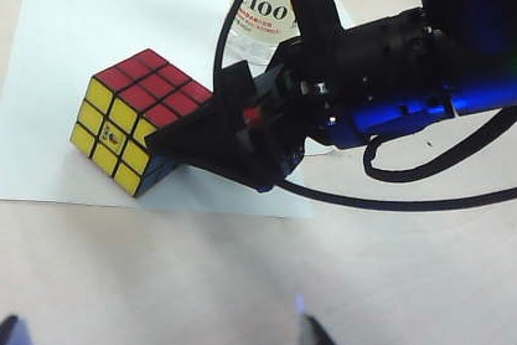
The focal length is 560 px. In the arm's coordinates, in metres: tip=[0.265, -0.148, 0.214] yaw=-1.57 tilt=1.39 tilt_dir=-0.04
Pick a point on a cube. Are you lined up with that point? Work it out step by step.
Cube: at (139, 94)
Going straight down, the gripper lands: below the image
Error right in the image ≈ -0.011 m
Error up in the image ≈ 0.206 m
Image right, in the arm's axes = (cos(yaw), sin(yaw)) = (cos(-1.57), sin(-1.57)) = (0.001, -1.000)
Image up, in the arm's axes = (-sin(yaw), cos(yaw)) = (1.000, 0.001)
Move = error right · image right + error up · image up = -0.011 · (0.001, -1.000) + 0.206 · (1.000, 0.001) = (0.206, 0.011) m
Target = tip + move = (0.265, -0.148) + (0.206, 0.011) = (0.471, -0.137) m
Distance to move = √(0.206² + 0.011²) = 0.206 m
Lined up (within 0.02 m)? 0.206 ≥ 0.02, so no
